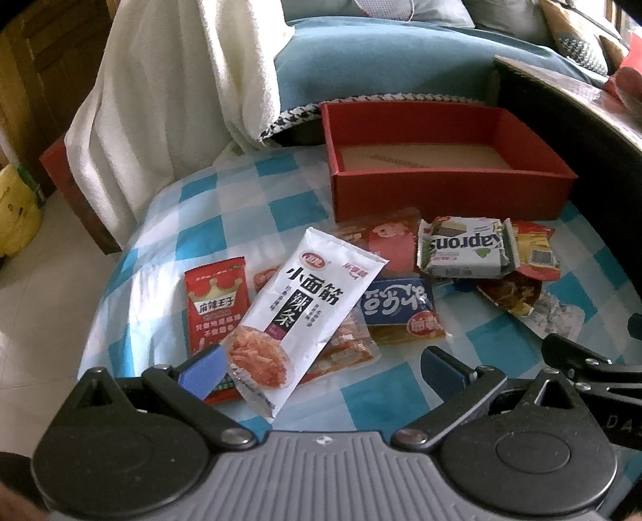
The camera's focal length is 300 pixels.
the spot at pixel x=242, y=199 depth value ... 0.334 m.
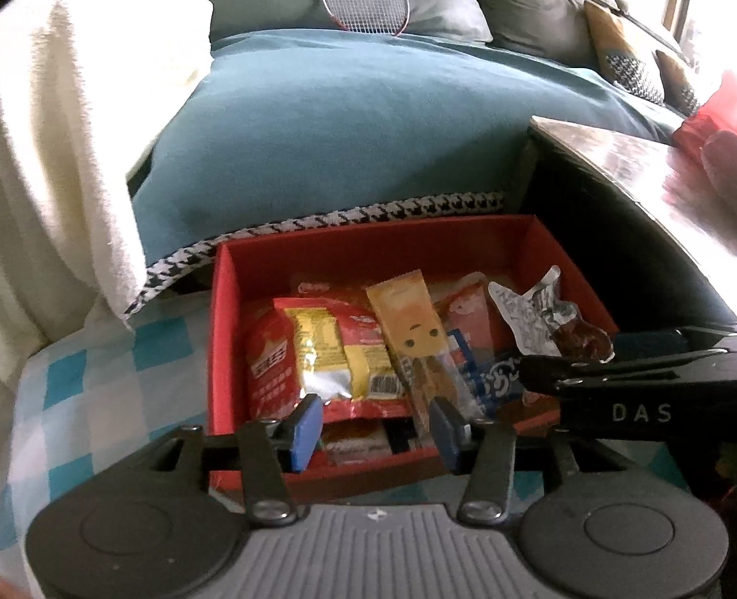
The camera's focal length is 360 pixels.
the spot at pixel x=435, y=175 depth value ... 0.297 m.
